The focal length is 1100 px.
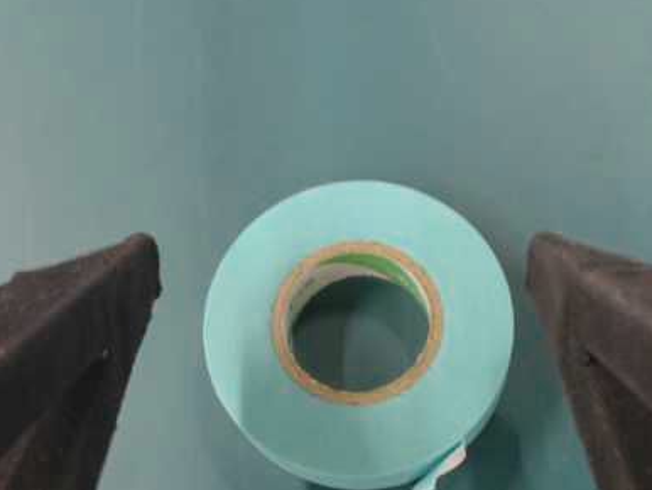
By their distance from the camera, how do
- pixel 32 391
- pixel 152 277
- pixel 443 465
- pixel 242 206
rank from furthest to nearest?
1. pixel 242 206
2. pixel 443 465
3. pixel 152 277
4. pixel 32 391

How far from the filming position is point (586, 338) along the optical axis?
130 mm

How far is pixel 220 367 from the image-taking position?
0.19 meters

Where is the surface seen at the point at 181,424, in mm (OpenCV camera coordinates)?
(-26, 32, 196)

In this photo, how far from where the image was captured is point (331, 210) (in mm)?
196

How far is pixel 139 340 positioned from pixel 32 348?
43 mm

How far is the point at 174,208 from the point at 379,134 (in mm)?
43

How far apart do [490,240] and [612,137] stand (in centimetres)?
3.2

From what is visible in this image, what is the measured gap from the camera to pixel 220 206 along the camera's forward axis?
212 mm

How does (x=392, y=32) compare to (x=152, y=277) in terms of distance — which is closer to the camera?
(x=152, y=277)

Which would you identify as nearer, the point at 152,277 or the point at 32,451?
the point at 32,451

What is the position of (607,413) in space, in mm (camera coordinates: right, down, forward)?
(33, 20, 130)

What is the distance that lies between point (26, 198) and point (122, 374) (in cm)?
8.7

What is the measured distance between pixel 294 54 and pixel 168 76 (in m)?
0.03

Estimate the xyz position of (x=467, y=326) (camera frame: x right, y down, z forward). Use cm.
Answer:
(2.4, 1.4, 18.5)

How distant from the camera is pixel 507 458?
18.8cm

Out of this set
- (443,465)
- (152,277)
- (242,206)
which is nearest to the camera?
(152,277)

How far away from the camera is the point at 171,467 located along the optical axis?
194 millimetres

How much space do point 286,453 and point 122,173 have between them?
6.9 cm

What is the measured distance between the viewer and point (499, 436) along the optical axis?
0.624 feet

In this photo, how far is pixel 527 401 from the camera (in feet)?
0.63

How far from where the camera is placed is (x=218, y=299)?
191mm

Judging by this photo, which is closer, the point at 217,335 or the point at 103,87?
the point at 217,335
